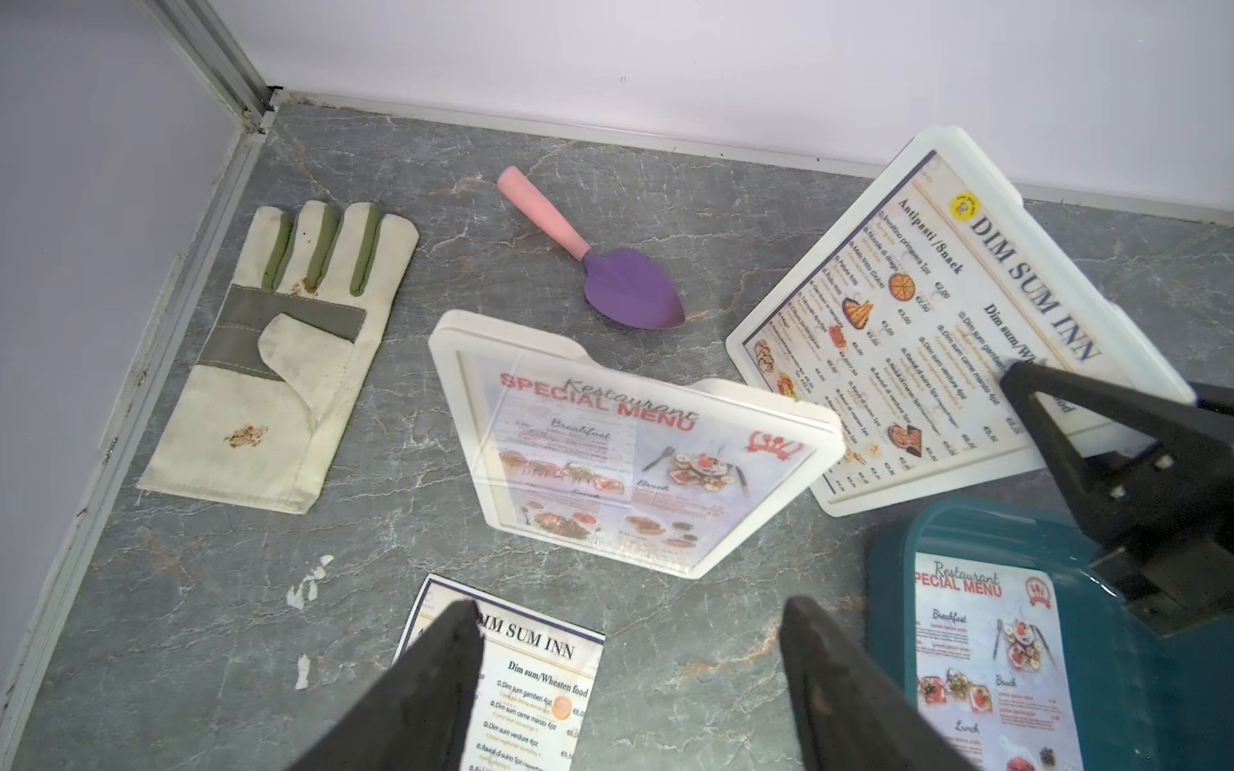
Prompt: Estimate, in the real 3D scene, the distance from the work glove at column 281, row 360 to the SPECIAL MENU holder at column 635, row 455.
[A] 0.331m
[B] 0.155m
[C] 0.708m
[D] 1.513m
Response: [A]

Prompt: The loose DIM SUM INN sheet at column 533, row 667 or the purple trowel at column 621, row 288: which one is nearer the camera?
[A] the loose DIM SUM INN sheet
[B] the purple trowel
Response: [A]

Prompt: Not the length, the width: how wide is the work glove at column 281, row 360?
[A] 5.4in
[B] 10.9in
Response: [A]

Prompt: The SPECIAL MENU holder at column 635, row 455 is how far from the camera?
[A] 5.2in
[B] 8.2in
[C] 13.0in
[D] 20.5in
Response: [B]

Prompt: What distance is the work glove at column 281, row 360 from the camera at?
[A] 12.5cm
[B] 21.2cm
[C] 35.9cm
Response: [C]

